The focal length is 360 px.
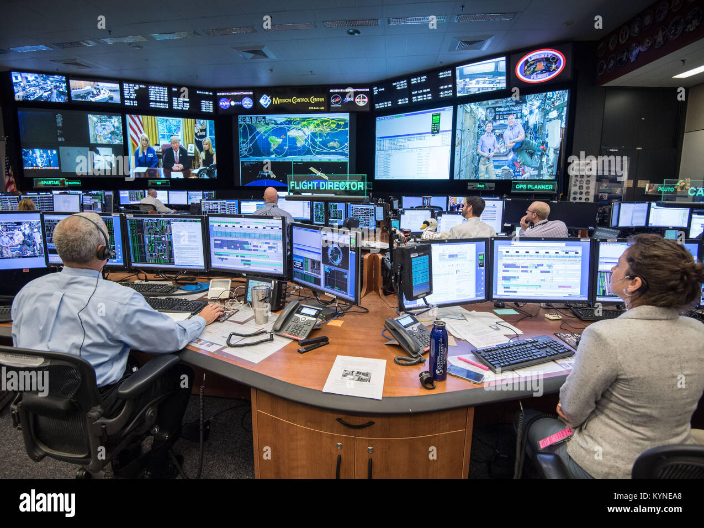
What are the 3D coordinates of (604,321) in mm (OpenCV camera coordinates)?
(794, 182, 1136)

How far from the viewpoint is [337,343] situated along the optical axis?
1697mm

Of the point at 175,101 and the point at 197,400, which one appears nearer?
the point at 197,400

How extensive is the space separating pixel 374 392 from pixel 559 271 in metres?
1.37

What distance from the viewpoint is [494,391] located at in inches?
52.3

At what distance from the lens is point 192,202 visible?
864 cm

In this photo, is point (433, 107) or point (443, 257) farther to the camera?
point (433, 107)

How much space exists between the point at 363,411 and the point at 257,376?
1.48ft

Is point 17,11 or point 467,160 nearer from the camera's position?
point 17,11

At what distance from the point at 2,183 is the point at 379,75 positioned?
26.7 feet

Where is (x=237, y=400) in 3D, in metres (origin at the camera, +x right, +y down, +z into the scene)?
(-0.85, 1.01, 2.65)

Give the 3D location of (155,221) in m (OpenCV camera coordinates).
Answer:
(-1.34, -0.29, 2.44)

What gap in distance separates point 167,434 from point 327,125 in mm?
7807

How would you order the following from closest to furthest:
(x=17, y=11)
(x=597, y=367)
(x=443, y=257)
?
(x=597, y=367) < (x=443, y=257) < (x=17, y=11)

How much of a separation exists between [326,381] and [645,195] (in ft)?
22.2

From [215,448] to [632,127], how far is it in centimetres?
708

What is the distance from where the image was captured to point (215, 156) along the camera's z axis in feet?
29.5

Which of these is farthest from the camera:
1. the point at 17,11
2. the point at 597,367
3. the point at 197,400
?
the point at 17,11

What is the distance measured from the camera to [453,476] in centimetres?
141

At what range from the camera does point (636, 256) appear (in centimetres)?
117

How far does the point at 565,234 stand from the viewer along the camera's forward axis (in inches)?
155

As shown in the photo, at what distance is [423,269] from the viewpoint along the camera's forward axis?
1.85 m

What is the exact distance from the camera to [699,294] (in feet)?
3.63
